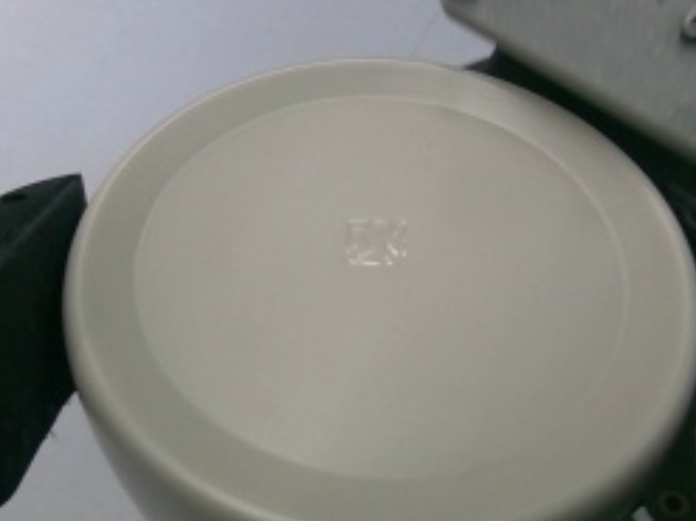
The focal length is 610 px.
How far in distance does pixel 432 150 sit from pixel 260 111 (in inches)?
1.06

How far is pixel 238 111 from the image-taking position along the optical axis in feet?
0.306

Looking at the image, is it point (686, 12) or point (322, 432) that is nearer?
point (322, 432)

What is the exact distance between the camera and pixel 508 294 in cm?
7.7

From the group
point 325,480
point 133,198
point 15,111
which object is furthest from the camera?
point 15,111

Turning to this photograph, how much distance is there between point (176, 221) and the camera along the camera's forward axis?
82mm

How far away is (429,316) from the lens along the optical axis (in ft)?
0.247

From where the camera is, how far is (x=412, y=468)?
0.210 feet

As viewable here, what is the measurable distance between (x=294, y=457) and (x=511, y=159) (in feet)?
0.171

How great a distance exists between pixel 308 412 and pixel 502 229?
36 mm

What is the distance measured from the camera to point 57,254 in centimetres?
8.3

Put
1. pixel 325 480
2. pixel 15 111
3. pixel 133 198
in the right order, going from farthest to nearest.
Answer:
pixel 15 111, pixel 133 198, pixel 325 480

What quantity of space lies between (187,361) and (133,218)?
0.077ft

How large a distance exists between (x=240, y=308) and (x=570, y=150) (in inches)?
2.08

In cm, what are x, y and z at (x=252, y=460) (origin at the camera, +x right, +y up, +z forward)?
(-1.0, -2.1, 6.4)

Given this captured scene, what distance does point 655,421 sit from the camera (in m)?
0.067

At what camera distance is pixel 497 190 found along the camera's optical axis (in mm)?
86

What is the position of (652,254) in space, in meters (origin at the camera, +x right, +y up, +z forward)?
(0.039, 0.001, 0.080)

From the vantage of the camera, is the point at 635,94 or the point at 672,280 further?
the point at 635,94

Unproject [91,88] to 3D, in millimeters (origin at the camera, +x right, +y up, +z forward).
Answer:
(-156, 105, 368)

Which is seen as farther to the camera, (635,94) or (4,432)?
(635,94)

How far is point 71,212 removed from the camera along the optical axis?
0.087 m

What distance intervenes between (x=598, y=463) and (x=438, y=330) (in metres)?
0.022
